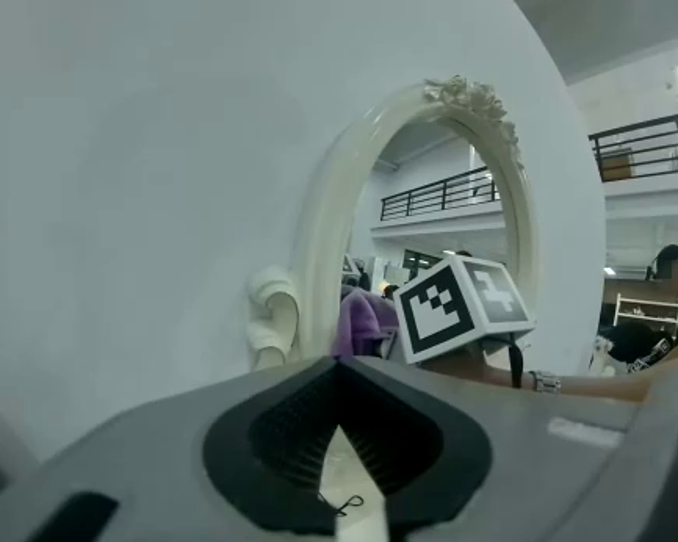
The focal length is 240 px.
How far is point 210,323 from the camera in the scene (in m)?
0.237

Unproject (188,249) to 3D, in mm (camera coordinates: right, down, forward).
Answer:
(-153, -19, 215)

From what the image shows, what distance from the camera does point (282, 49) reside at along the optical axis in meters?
0.215

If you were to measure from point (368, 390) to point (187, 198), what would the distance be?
234mm

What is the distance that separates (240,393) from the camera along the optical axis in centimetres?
7.6

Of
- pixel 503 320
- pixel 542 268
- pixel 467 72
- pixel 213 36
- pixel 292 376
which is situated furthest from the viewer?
pixel 542 268

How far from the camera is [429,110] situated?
309 mm

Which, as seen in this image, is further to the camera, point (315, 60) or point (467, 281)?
point (315, 60)

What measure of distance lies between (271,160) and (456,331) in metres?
0.238

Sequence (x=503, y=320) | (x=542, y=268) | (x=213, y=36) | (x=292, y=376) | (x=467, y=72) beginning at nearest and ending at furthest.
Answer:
(x=292, y=376) < (x=503, y=320) < (x=213, y=36) < (x=467, y=72) < (x=542, y=268)

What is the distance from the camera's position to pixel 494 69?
1.273ft

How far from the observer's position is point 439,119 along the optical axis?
0.347 metres

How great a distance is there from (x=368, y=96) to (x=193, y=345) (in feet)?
1.239

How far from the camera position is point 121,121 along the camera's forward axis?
6.23 inches

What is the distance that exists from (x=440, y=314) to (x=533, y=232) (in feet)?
1.555

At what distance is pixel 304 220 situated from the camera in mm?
259

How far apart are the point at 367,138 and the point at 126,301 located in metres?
0.332

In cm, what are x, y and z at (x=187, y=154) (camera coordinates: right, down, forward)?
(-15.5, -11.7, 19.7)

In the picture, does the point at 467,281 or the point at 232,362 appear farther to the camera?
the point at 232,362

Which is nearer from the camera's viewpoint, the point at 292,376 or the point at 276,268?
the point at 292,376

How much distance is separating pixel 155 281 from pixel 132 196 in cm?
8.9

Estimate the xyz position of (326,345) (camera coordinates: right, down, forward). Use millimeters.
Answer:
(-14, 86, 270)

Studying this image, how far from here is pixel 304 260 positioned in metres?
0.255
